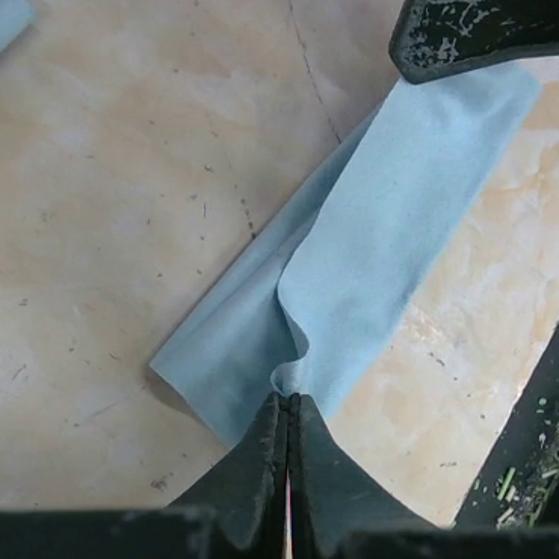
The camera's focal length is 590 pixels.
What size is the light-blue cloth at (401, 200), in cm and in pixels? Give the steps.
Physical span ≈ 14.2 cm
Edge pixels: (208, 424), (517, 67)
Apparent span = √((517 - 208)² + (424 - 67)²) = 472 px
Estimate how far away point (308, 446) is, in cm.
10.7
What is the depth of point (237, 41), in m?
0.165
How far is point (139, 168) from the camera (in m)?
0.157
